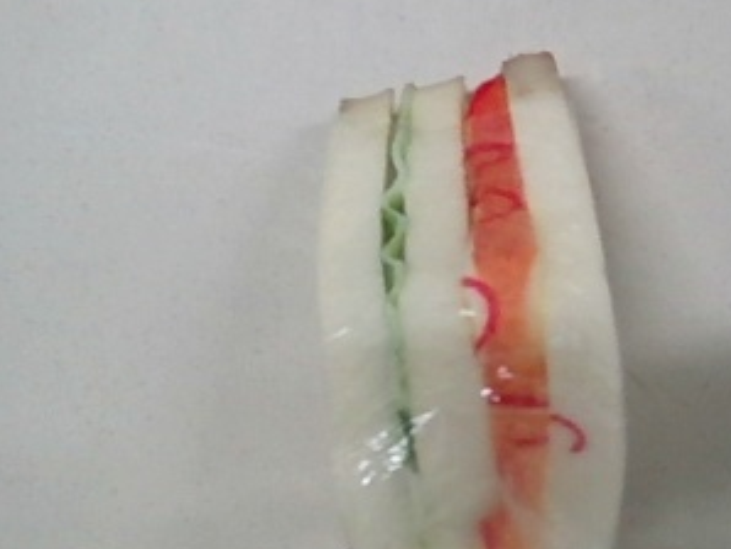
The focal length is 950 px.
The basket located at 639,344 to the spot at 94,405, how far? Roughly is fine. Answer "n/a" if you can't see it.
n/a
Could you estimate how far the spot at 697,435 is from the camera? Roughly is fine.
20 cm
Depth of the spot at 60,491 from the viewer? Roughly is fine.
24 cm
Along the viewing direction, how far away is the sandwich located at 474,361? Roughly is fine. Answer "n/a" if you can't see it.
13 cm
